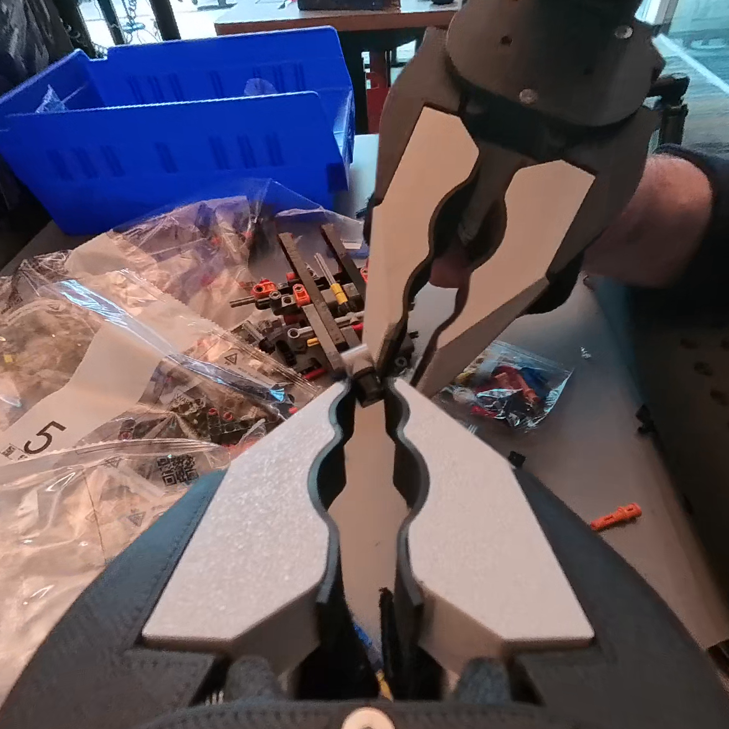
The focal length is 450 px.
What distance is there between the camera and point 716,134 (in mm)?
2309

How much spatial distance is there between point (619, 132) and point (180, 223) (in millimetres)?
313

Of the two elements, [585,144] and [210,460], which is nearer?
[585,144]

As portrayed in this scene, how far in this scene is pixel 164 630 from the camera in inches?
2.34

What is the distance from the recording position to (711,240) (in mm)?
255

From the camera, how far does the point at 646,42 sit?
170 mm

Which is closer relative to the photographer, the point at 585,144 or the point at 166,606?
the point at 166,606

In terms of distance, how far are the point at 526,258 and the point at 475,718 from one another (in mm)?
137

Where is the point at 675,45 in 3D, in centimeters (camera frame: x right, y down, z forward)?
(213.2, -213.8, 338.6)

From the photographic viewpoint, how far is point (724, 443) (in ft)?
0.682

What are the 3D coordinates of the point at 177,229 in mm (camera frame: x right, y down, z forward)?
(-148, -102, 375)

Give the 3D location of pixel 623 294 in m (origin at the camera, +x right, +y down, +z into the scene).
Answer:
(0.168, -0.042, 0.297)

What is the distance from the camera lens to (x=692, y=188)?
248 mm

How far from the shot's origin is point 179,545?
7.4 cm

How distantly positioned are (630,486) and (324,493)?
0.193 meters

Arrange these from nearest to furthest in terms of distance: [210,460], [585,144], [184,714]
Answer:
[184,714], [585,144], [210,460]

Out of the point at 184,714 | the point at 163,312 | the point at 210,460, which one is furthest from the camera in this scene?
the point at 163,312

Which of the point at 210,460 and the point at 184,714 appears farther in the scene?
the point at 210,460

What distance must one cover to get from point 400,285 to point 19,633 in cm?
18.4

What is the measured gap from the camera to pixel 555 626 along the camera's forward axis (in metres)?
0.059

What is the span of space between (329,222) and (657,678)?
341mm

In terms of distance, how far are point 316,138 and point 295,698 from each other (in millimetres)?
388

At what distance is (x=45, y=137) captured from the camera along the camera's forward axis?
0.395m
